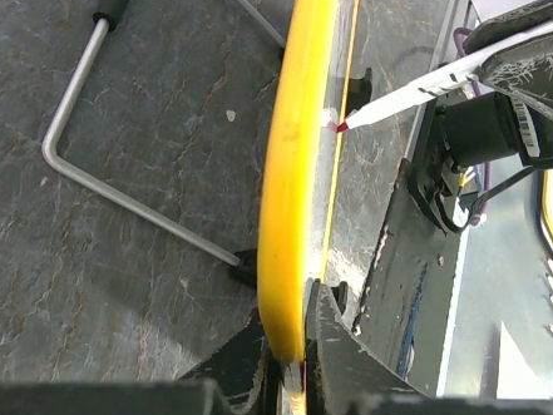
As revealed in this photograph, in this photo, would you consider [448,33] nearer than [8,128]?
No

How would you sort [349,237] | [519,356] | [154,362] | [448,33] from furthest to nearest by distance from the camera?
[448,33], [519,356], [349,237], [154,362]

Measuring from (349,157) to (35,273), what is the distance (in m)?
0.23

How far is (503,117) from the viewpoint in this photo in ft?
1.39

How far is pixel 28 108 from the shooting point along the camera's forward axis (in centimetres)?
19.2

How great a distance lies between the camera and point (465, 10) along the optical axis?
0.67 metres

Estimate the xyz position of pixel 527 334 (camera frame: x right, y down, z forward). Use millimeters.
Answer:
(307, 155, 578)

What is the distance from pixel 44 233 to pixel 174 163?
0.236 feet

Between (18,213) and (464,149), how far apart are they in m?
0.39

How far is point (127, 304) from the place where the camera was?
20.4 centimetres

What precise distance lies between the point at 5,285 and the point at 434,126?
394mm

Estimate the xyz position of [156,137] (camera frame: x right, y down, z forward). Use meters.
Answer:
(-0.056, -0.032, 0.234)

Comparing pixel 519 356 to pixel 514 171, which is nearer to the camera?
pixel 519 356

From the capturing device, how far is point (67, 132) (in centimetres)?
20.2

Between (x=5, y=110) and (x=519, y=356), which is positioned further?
(x=519, y=356)

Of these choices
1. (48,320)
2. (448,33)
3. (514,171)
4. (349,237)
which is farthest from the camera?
(514,171)

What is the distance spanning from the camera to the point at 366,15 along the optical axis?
0.43 metres

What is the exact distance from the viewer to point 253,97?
29.2 cm

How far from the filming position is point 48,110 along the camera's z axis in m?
0.20

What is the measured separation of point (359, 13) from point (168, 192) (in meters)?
0.27

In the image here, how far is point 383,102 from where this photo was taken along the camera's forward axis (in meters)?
0.20

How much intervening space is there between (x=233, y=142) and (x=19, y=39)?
4.38 inches

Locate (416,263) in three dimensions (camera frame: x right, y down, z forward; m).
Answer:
(0.116, 0.047, 0.400)
